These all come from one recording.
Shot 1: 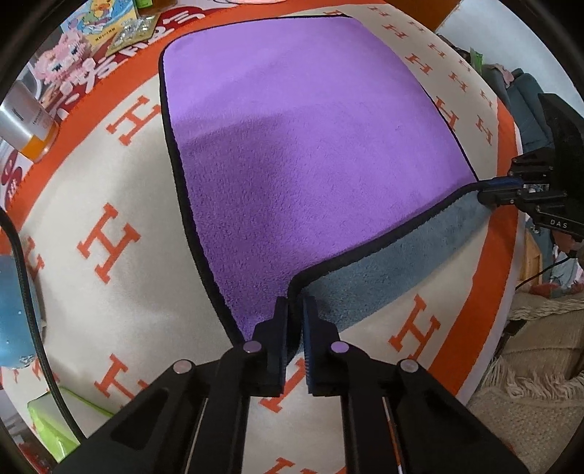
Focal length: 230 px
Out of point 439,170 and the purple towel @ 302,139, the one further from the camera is point 439,170.
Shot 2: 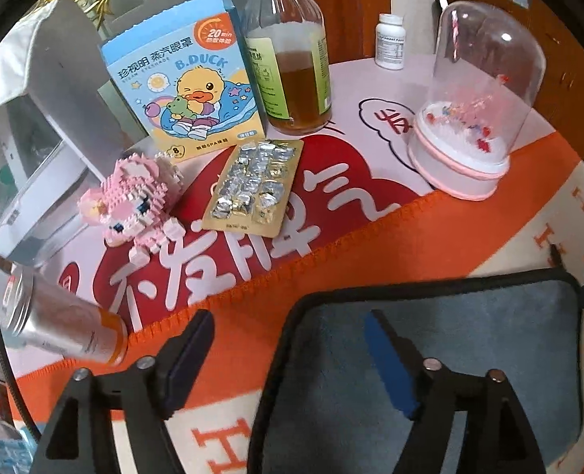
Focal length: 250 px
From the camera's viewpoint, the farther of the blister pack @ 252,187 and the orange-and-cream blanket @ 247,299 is the blister pack.
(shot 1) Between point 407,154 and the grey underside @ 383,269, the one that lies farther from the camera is point 407,154.
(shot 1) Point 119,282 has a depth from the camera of 12.0 cm.
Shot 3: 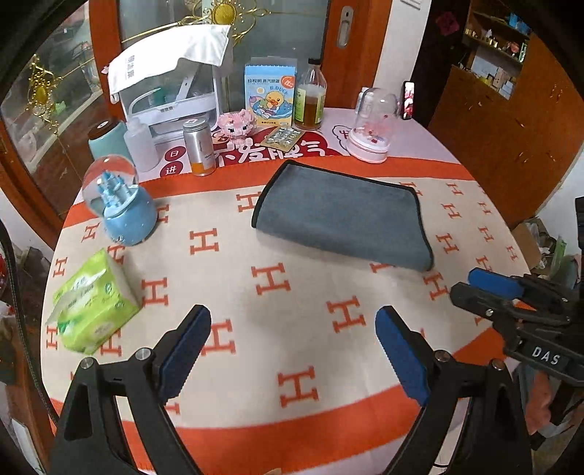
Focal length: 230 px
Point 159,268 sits 30.4 cm from the camera.
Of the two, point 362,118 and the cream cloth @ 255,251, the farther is point 362,118.
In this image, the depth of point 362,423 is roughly 20.9 cm.
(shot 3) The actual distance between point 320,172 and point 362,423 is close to 43.0 cm.
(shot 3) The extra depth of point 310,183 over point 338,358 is 14.9 cm.
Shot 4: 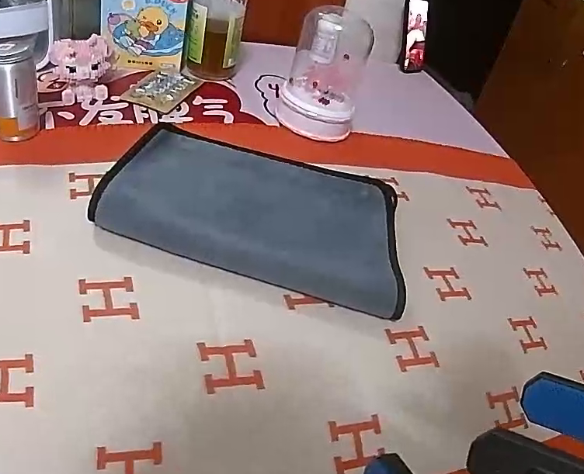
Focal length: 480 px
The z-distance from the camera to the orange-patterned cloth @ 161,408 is 31.8 cm.
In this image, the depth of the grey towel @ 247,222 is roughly 46.1 cm.
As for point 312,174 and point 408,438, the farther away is point 312,174.
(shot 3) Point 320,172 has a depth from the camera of 42.6 cm.
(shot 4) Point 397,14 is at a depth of 89.4 cm.
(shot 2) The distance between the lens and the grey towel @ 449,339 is 13.2 cm.
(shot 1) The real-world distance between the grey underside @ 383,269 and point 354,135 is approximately 10.8 cm.
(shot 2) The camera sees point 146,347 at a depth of 16.4 cm.
